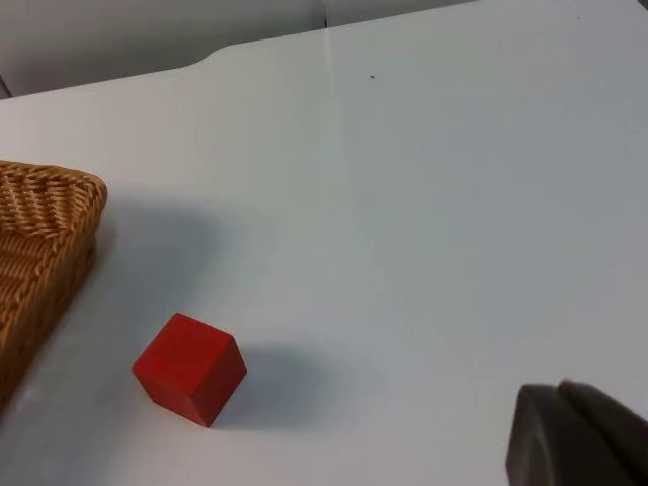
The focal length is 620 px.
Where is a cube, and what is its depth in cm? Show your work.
Location: (189, 368)
Edge pixels: (151, 341), (231, 394)
Apparent size = sqrt((231 - 151)**2 + (394 - 341)**2) = 96 px
Real size ~ 6.5 cm
Depth = focal length * real size / apparent size = 620 * 6.5 / 96 = 42.0 cm
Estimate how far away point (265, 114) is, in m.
0.642
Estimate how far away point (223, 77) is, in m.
0.696
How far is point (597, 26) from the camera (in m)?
0.670
